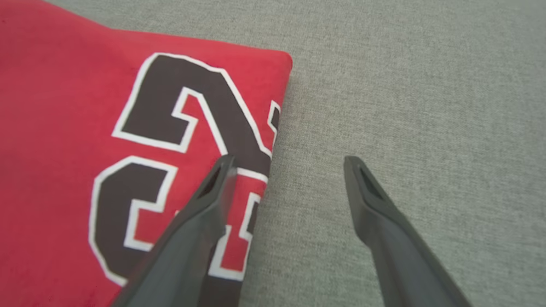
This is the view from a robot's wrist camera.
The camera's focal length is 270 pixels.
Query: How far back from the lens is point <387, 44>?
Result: Somewhere near 7.0 in.
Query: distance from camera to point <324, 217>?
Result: That's 4.9 in.
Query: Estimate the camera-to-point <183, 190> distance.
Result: Looks like 3.8 in.
